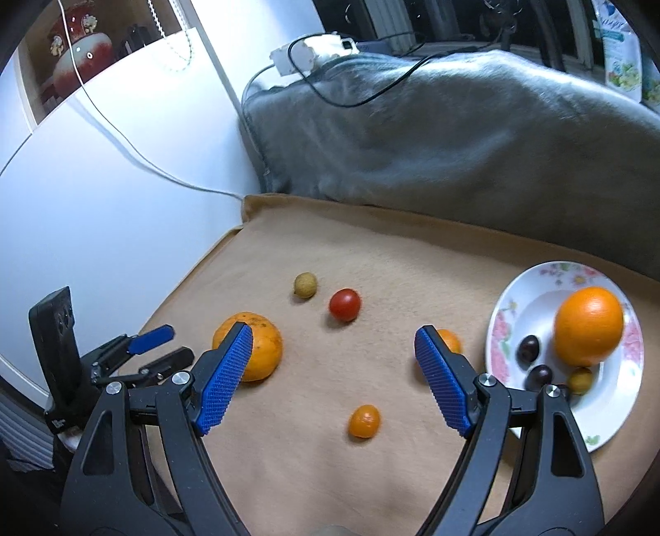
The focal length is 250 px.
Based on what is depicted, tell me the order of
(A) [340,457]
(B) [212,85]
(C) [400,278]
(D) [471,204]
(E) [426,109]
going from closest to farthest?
(A) [340,457] < (E) [426,109] < (D) [471,204] < (C) [400,278] < (B) [212,85]

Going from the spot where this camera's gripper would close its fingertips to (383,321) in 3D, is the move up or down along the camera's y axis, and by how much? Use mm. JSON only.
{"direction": "down", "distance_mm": 23}

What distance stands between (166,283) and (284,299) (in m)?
0.23

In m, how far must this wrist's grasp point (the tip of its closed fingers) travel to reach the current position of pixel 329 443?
0.12

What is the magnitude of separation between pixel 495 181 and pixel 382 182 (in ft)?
0.42

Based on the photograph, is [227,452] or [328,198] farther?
[328,198]

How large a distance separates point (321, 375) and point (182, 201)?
332 mm

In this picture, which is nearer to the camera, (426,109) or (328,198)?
(426,109)

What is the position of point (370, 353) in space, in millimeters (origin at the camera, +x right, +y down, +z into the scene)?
(36, 85, 221)

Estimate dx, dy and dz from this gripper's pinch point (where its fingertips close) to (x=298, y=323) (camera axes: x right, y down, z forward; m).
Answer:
(-0.038, 0.032, 0.140)

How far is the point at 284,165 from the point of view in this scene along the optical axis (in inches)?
15.64

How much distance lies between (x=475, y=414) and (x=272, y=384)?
21.0 centimetres

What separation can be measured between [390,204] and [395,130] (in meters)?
0.10

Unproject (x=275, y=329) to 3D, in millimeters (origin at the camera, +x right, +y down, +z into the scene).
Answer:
(-57, 69, 245)

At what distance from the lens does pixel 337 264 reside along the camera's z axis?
1.011 ft

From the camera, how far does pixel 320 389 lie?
0.21 meters

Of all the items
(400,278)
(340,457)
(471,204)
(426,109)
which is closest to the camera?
(340,457)

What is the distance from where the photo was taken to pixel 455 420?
0.209 feet

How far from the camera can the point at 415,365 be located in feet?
0.65

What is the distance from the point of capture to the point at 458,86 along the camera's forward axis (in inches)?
6.47

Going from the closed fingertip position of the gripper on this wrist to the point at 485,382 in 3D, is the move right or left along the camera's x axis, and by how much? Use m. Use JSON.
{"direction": "right", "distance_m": 0.052}

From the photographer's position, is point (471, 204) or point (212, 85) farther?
point (212, 85)

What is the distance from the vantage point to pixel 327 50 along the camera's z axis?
234mm

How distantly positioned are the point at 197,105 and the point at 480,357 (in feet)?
1.62

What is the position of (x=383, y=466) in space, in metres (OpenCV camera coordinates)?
(0.039, 0.159, 0.145)

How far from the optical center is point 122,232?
0.28 meters

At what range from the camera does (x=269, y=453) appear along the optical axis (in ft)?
0.57
